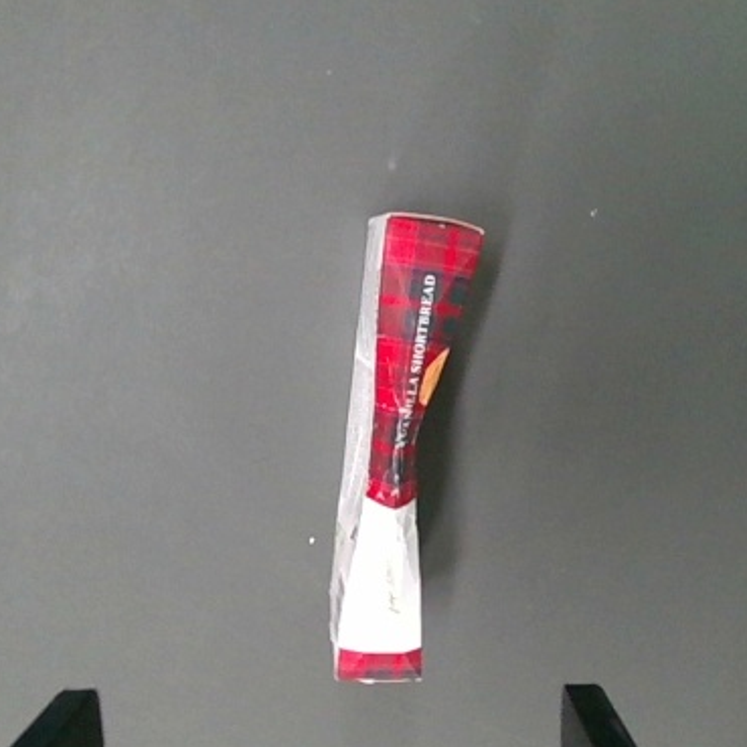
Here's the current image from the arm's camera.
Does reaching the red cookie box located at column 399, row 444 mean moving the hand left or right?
Going by the photo, right.
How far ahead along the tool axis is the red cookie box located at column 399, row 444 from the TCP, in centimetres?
Close to 17.0 cm.
